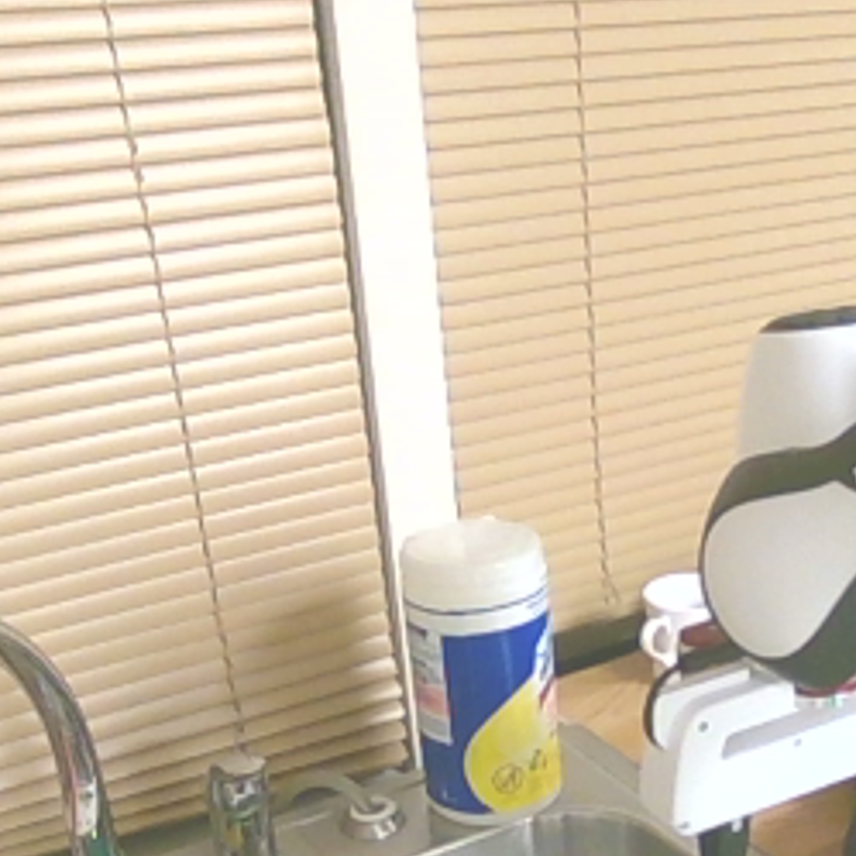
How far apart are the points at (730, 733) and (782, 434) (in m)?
0.156
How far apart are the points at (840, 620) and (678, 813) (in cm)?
19.8
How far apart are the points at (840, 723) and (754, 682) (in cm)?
6.7
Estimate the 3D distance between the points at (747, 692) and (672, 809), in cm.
7.1
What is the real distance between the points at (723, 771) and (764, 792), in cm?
3.4
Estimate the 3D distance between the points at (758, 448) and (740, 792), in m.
0.181
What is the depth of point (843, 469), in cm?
51.0
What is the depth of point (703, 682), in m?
0.689
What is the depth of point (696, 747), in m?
0.683
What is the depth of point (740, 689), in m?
0.686
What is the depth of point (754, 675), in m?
0.697
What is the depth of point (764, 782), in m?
0.714
